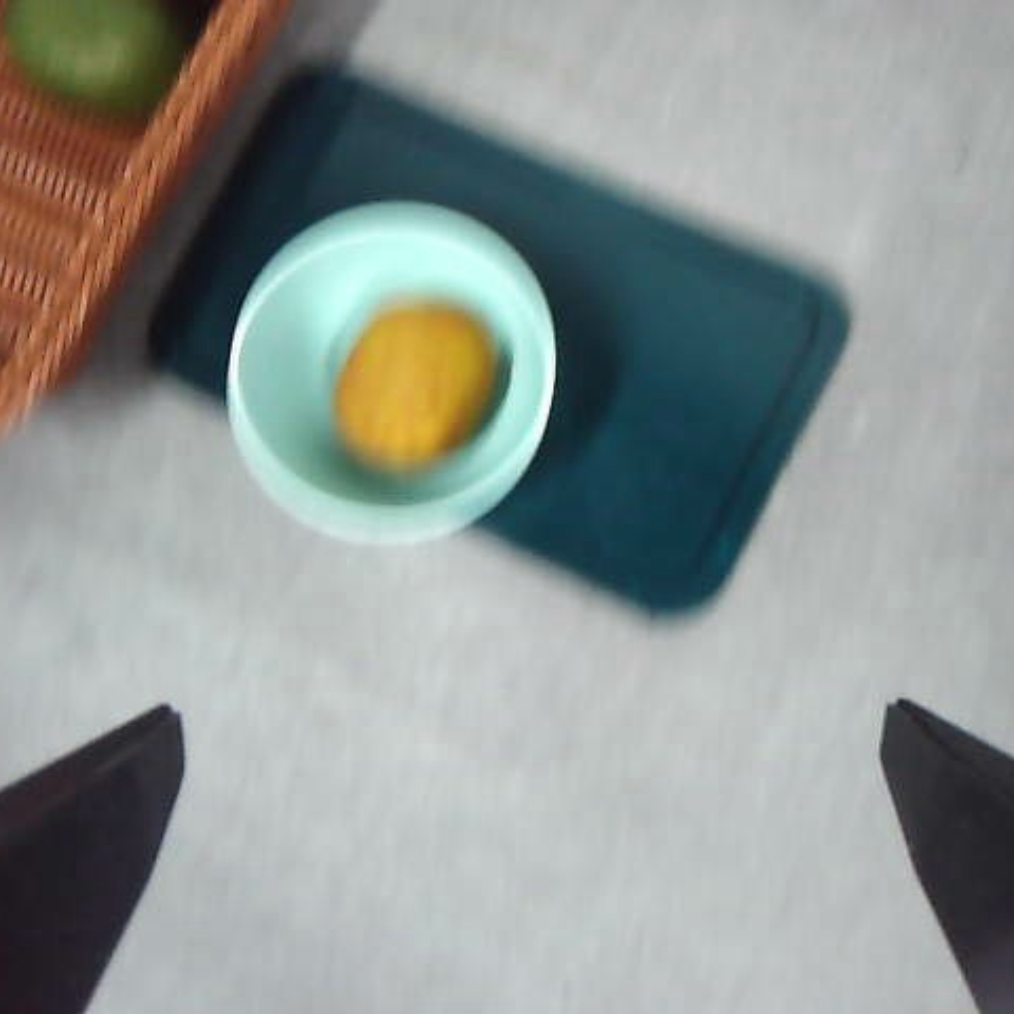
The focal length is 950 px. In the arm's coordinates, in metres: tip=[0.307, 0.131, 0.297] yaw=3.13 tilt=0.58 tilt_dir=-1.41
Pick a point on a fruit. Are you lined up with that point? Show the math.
Fruit: at (104, 53)
Where the gripper would land: (601, 706)
Error right in the image ≈ -0.188 m
Error up in the image ≈ 0.245 m
Image right, in the arm's axes = (cos(yaw), sin(yaw)) = (cos(3.13), sin(3.13)) = (-1.000, 0.012)
Image up, in the arm's axes = (-sin(yaw), cos(yaw)) = (-0.012, -1.000)
Move = error right * image right + error up * image up = -0.188 * (-1.000, 0.012) + 0.245 * (-0.012, -1.000) = (0.185, -0.247) m
Goal = tip + move = (0.307, 0.131) + (0.185, -0.247) = (0.492, -0.116) m
Length of the move = sqrt(0.185^2 + (-0.247)^2) = 0.309 m
Lined up (within 0.02 m)? 0.309 >= 0.02, so no
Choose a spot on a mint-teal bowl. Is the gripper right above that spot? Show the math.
Mint-teal bowl: at (368, 258)
Where the gripper would land: (601, 706)
Error right in the image ≈ -0.086 m
Error up in the image ≈ 0.166 m
Image right, in the arm's axes = (cos(yaw), sin(yaw)) = (cos(3.13), sin(3.13)) = (-1.000, 0.012)
Image up, in the arm's axes = (-sin(yaw), cos(yaw)) = (-0.012, -1.000)
Move = error right * image right + error up * image up = -0.086 * (-1.000, 0.012) + 0.166 * (-0.012, -1.000) = (0.084, -0.167) m
Goal = tip + move = (0.307, 0.131) + (0.084, -0.167) = (0.391, -0.036) m
Length of the move = sqrt(0.084^2 + (-0.167)^2) = 0.187 m
Lined up (within 0.02 m)? 0.187 >= 0.02, so no
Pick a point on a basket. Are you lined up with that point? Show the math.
Basket: at (1, 205)
Where the gripper would land: (601, 706)
Error right in the image ≈ -0.257 m
Error up in the image ≈ 0.209 m
Image right, in the arm's axes = (cos(yaw), sin(yaw)) = (cos(3.13), sin(3.13)) = (-1.000, 0.012)
Image up, in the arm's axes = (-sin(yaw), cos(yaw)) = (-0.012, -1.000)
Move = error right * image right + error up * image up = -0.257 * (-1.000, 0.012) + 0.209 * (-0.012, -1.000) = (0.254, -0.212) m
Goal = tip + move = (0.307, 0.131) + (0.254, -0.212) = (0.561, -0.081) m
Length of the move = sqrt(0.254^2 + (-0.212)^2) = 0.331 m
Lined up (within 0.02 m)? 0.331 >= 0.02, so no
